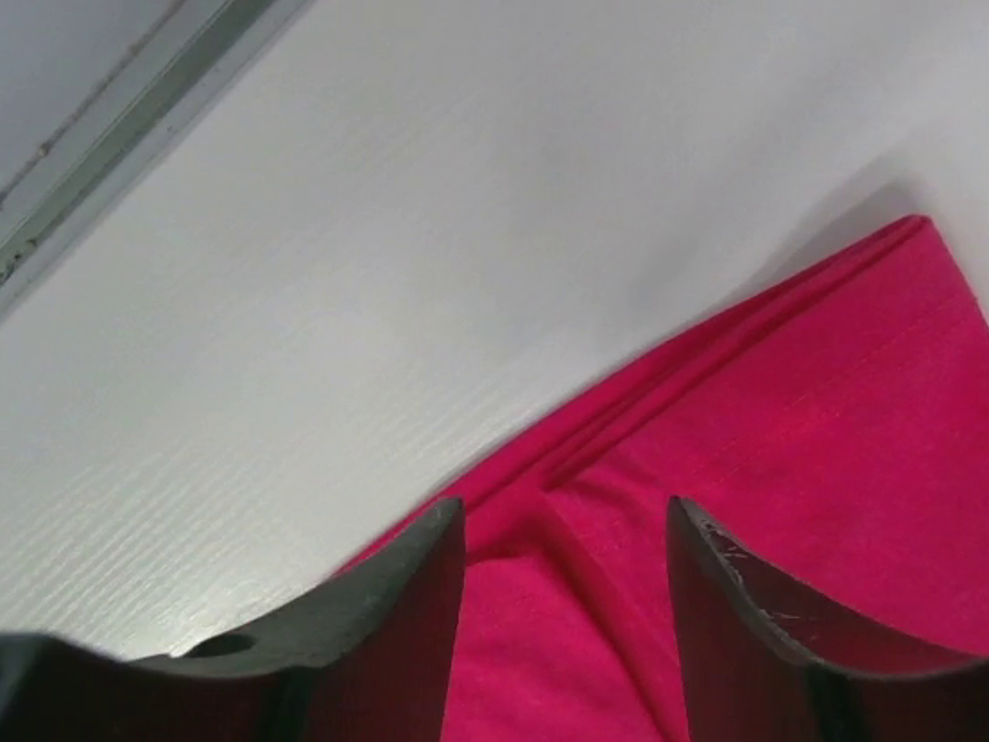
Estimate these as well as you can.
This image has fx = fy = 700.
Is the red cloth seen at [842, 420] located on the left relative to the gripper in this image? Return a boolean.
false
